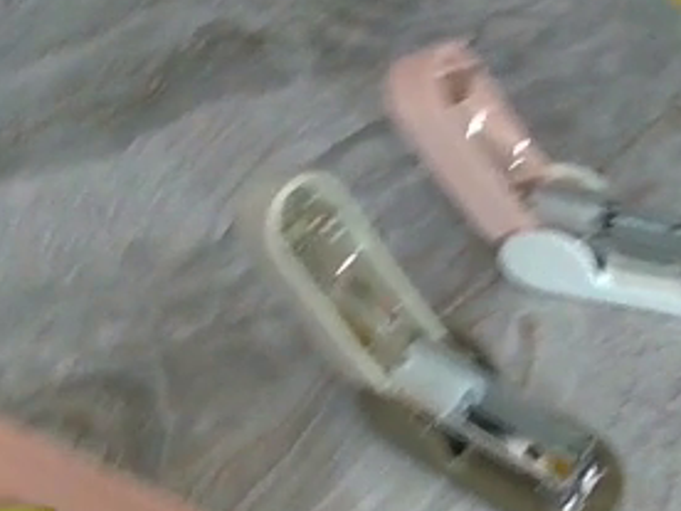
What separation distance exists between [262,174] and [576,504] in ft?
0.490

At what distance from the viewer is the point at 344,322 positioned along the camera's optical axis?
227mm

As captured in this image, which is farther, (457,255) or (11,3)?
(11,3)

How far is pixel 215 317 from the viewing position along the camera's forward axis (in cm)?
28.7

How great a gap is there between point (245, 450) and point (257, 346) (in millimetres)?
32

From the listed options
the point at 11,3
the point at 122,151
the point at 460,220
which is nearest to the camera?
the point at 460,220

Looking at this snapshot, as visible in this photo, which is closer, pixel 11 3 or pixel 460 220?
pixel 460 220

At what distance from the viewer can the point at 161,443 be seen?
264 millimetres

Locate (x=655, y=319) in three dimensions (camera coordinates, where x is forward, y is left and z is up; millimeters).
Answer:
(260, -86, -18)

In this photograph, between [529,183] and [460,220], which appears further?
[460,220]

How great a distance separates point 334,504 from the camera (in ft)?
0.802

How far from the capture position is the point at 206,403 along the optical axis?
10.60 inches

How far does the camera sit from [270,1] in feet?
1.237

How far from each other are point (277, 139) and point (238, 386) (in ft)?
0.309

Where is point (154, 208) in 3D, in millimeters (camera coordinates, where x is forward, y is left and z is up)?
(317, 59, 15)

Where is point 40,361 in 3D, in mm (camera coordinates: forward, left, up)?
(287, 85, -30)

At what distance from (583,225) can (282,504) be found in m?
0.107

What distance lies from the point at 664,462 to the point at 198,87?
207 mm

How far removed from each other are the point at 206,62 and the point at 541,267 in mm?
160

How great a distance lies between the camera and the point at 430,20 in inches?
13.95

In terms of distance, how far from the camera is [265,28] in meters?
0.366

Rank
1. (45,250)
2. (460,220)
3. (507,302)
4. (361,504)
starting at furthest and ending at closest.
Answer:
(45,250) > (460,220) > (507,302) > (361,504)

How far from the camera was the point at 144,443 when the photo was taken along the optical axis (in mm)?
265
